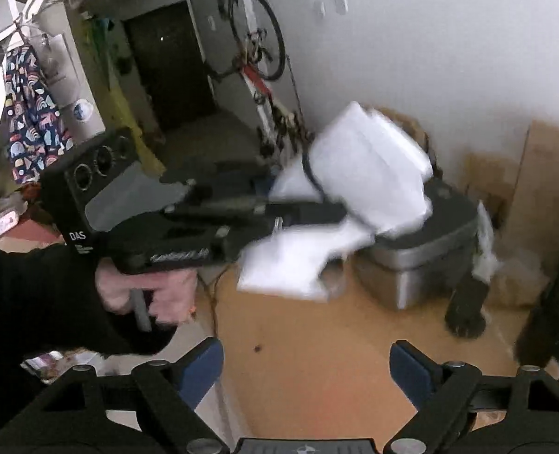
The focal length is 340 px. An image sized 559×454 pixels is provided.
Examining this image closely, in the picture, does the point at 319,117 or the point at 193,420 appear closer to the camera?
the point at 193,420

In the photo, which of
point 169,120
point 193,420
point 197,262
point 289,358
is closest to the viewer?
point 193,420

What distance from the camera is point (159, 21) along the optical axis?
3699 millimetres

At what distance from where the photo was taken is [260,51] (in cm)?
204.0

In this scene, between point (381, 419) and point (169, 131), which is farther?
point (169, 131)

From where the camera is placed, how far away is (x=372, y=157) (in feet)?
0.633

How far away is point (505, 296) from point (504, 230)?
0.165 m

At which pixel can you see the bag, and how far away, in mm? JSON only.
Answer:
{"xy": [364, 175], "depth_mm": 198}

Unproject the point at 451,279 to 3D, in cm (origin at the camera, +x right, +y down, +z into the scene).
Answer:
(36.8, 10.5, 66.8)

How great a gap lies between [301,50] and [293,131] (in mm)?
525

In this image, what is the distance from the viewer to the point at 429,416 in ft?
0.197

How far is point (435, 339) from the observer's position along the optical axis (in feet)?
2.088

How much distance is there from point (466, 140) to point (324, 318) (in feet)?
2.651

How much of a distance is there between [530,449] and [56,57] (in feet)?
6.528

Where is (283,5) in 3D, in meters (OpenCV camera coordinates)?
(-0.001, -1.415, 1.859)

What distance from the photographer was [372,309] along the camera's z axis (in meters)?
0.742

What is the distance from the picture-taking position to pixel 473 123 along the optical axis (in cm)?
98.8

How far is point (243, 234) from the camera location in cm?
20.4
